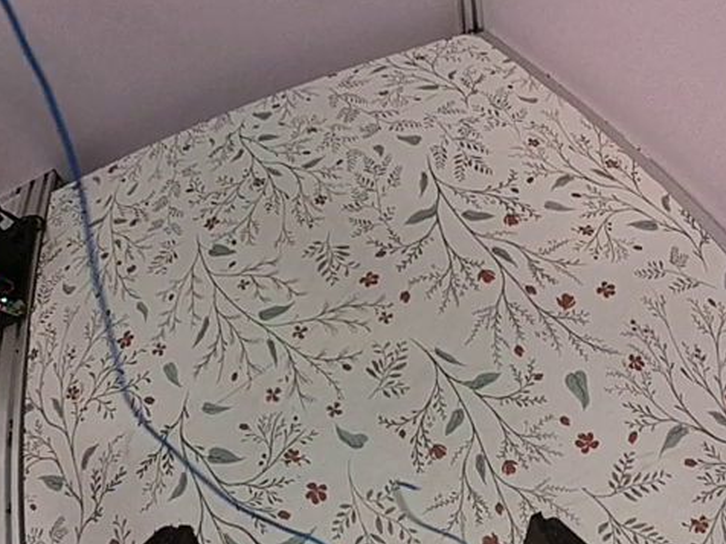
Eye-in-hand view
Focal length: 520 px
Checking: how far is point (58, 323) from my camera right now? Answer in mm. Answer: Close to 512 mm.
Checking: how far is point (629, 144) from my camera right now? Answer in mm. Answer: Close to 550 mm.
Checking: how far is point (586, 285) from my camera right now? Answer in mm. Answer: Close to 426 mm.
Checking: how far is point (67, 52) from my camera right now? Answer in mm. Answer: Close to 627 mm.
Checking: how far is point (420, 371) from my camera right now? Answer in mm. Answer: Close to 405 mm.
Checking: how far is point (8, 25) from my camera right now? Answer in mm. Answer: Close to 559 mm.
